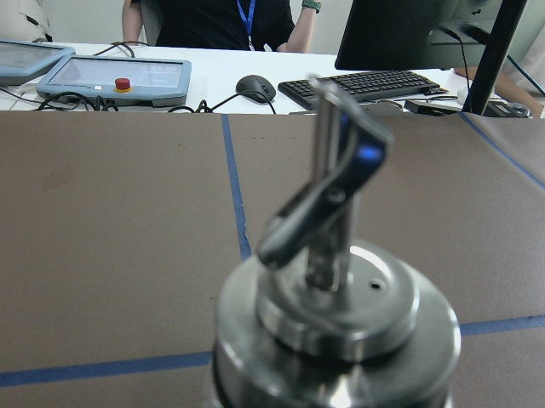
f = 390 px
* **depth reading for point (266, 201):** 42.5 cm
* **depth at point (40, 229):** 35.6 cm
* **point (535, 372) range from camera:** 29.0 cm
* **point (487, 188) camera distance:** 49.5 cm
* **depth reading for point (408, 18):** 68.0 cm
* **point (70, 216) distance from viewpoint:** 37.4 cm
